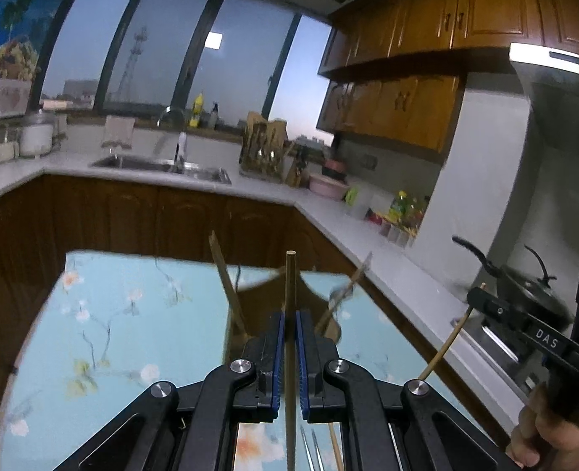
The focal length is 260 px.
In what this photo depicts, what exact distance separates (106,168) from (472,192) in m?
1.65

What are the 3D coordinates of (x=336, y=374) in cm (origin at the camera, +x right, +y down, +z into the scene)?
(1.4, 4.2, 6.9)

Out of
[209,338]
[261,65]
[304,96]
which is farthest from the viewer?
[304,96]

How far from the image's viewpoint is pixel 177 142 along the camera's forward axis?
156.0 centimetres

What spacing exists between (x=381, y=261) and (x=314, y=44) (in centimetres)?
185.8

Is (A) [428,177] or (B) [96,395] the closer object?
(B) [96,395]

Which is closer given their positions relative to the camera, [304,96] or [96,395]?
[96,395]

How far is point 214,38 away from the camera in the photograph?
4.873 feet

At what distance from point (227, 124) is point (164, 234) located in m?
1.00

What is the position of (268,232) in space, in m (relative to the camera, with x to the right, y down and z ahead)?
(-0.118, -0.018, 1.442)

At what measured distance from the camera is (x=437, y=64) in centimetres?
82.7

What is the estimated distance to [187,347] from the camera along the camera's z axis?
0.38 m

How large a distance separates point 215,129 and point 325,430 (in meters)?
1.83

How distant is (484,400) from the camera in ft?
1.12

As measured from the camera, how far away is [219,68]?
160.1cm

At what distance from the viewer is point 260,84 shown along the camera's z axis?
5.752 ft

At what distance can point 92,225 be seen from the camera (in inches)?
42.38

